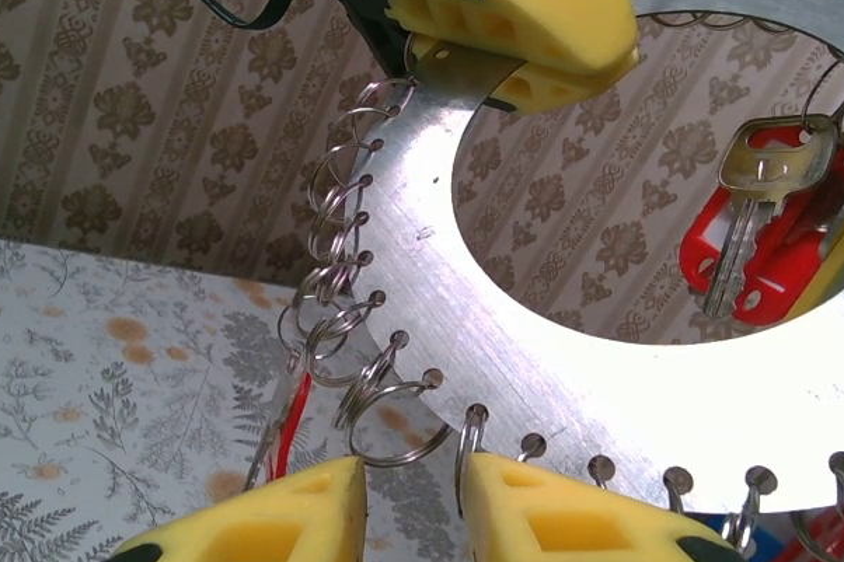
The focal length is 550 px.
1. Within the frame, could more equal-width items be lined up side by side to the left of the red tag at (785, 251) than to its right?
Yes
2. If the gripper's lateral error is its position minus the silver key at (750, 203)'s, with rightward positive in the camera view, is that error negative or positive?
Negative
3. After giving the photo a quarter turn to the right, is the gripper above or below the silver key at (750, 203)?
Above
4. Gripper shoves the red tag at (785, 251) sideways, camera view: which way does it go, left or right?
Right
